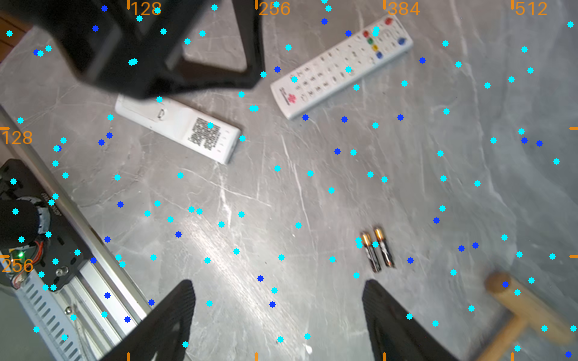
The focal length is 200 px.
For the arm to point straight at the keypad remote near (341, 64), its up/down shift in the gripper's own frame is 0.09m up.
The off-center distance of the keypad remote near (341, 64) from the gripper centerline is 0.08m to the right.
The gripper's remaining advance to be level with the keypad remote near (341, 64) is 0.22m.
